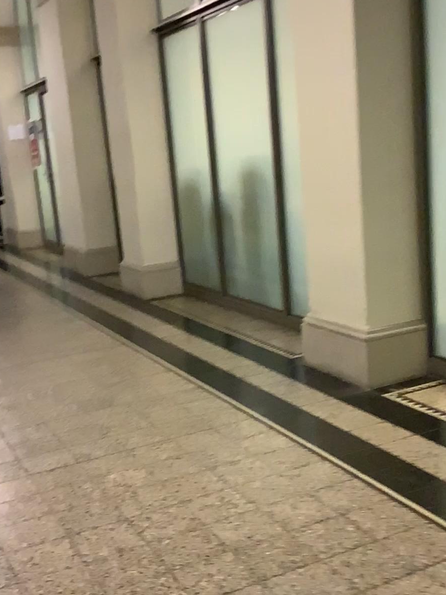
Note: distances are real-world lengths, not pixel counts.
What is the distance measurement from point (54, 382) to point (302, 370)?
4.44 feet

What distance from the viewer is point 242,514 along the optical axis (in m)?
2.65

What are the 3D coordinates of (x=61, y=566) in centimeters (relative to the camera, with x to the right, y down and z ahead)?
(-48, 81, 241)

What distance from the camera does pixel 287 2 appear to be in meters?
3.93

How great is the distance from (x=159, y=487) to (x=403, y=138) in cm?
208

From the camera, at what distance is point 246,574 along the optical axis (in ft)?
7.50

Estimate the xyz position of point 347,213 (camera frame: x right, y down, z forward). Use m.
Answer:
(0.61, -0.41, 3.87)

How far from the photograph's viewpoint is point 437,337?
4.08 metres

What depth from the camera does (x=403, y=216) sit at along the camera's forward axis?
3.92 meters

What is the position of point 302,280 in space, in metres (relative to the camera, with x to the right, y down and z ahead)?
(0.46, -0.10, 4.62)

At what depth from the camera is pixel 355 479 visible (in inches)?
112

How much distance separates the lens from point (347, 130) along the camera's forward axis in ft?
12.4

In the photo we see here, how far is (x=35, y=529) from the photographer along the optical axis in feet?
8.75

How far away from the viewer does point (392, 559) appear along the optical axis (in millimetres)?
2303
